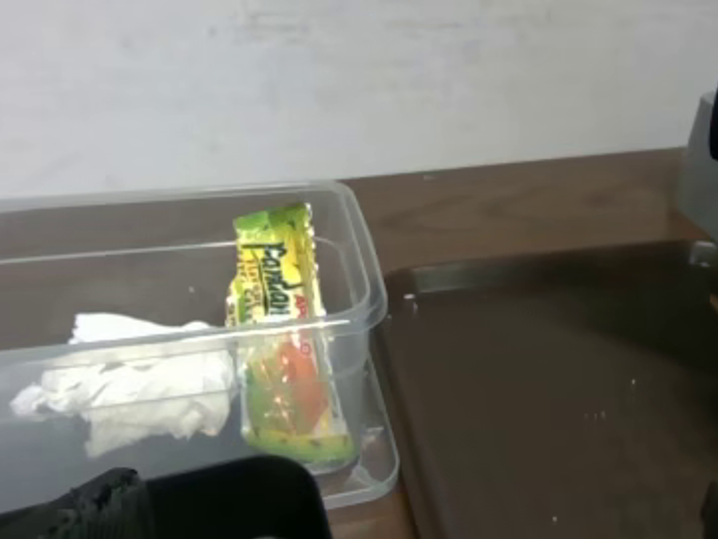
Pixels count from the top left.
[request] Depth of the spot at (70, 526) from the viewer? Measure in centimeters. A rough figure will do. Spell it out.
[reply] eight centimetres
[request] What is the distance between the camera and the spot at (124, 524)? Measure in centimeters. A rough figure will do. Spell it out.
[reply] nine centimetres
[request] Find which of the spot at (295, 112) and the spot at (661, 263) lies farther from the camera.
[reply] the spot at (295, 112)
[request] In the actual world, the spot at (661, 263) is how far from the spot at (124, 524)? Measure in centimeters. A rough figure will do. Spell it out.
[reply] forty-five centimetres
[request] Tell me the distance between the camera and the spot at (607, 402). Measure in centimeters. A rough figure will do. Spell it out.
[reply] thirty-four centimetres
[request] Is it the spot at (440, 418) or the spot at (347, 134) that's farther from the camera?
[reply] the spot at (347, 134)
